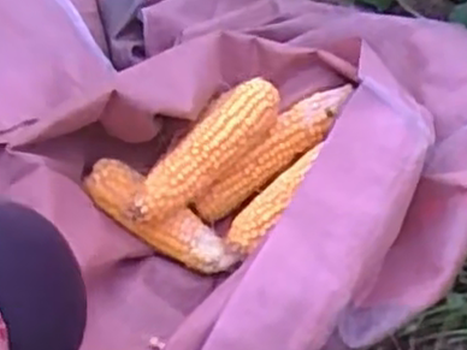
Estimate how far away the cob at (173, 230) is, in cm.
75.9
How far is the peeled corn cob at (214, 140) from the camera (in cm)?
76.5
